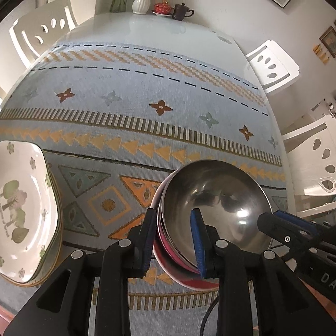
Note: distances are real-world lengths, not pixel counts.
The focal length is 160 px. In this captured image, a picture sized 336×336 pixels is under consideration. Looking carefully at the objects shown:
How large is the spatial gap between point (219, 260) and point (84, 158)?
0.22 m

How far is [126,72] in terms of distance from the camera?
30.4 cm

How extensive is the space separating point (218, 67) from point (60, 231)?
0.56 metres

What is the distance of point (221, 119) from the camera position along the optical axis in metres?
0.32

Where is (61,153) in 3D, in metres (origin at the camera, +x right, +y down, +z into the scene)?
(-0.166, -0.023, 0.207)

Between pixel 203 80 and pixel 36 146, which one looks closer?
pixel 36 146

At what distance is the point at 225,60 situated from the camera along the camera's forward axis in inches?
18.27

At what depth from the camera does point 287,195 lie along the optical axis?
0.979ft

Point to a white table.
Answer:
(148, 26)

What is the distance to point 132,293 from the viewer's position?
0.535ft

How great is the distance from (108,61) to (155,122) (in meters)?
0.23

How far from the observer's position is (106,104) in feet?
0.85

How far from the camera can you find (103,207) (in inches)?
7.84

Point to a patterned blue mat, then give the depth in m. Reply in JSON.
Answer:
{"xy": [128, 119], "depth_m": 0.259}

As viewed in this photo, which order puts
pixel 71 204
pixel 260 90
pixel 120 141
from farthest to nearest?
pixel 260 90 → pixel 120 141 → pixel 71 204

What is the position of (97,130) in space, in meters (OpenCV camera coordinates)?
(-0.115, -0.060, 0.237)

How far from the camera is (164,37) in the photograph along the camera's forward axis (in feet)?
1.41

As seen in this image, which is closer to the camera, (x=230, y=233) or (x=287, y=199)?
(x=230, y=233)

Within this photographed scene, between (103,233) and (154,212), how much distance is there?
0.12 meters
